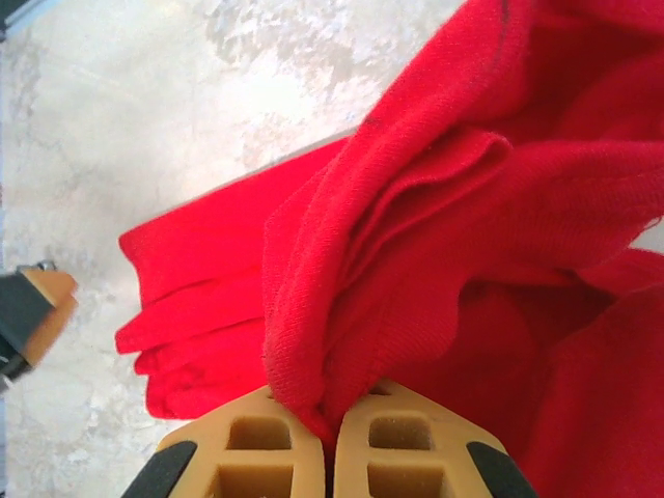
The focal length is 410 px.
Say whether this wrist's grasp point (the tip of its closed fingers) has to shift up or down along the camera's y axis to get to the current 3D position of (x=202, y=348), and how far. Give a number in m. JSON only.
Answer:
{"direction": "down", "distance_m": 0.059}

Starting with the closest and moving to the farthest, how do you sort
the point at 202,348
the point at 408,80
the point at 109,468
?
the point at 408,80, the point at 202,348, the point at 109,468

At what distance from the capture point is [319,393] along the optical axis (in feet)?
0.235

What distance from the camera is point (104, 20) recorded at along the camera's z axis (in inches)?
19.37

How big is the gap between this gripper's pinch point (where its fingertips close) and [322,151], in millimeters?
255

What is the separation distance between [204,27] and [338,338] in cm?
42.2

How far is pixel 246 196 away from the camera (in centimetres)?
36.2

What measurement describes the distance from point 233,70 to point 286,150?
105 mm

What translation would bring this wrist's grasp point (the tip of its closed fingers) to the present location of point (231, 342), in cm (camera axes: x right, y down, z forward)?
(-8.6, 5.1, 26.4)

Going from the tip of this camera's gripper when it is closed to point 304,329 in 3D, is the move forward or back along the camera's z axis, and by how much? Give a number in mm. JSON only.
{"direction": "back", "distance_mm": 27}

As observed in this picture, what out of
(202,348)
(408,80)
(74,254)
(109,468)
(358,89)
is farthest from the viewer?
(74,254)

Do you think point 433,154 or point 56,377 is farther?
point 56,377

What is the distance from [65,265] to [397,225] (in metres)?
0.570

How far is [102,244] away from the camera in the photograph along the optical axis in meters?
0.482

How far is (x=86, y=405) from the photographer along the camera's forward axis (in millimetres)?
490

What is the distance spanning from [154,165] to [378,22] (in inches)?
10.72

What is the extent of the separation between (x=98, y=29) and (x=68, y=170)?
0.179m

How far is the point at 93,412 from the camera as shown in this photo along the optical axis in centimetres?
48.2

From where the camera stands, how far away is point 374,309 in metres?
0.078

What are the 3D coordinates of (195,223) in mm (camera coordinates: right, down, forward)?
(-128, -22, 390)

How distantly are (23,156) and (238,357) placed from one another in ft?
1.597

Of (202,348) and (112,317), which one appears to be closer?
(202,348)

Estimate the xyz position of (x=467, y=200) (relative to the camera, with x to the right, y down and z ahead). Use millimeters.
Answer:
(26, -9, 77)

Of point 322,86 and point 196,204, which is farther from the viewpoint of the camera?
point 196,204

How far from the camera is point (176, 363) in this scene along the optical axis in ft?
1.270

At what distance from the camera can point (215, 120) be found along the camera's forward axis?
1.285 feet

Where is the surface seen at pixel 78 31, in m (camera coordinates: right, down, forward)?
(-0.324, -0.277, 0.522)
